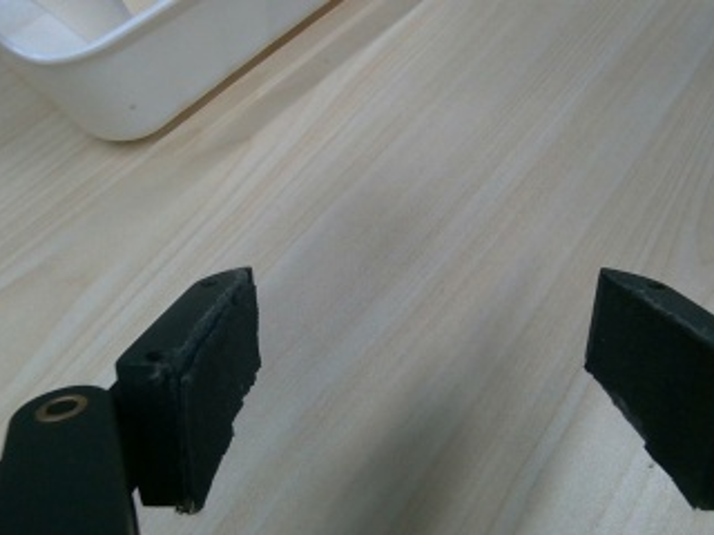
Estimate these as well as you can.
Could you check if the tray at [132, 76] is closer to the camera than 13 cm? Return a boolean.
false
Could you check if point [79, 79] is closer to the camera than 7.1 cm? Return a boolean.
false
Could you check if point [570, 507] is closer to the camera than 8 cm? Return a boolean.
false
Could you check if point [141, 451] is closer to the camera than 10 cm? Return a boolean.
true
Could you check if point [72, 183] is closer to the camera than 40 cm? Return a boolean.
true
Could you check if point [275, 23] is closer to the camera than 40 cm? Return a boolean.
true
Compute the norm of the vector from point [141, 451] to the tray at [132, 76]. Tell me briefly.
They're about 14.5 cm apart.
